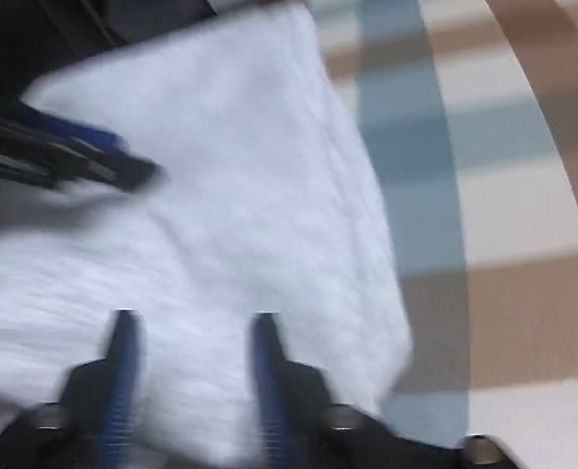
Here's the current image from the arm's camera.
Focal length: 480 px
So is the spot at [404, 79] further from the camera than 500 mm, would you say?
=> no
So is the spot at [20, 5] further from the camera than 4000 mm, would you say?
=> no
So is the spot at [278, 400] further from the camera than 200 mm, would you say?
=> no
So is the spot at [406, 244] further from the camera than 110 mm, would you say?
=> yes
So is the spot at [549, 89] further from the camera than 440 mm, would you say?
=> no
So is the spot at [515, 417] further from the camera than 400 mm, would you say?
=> no
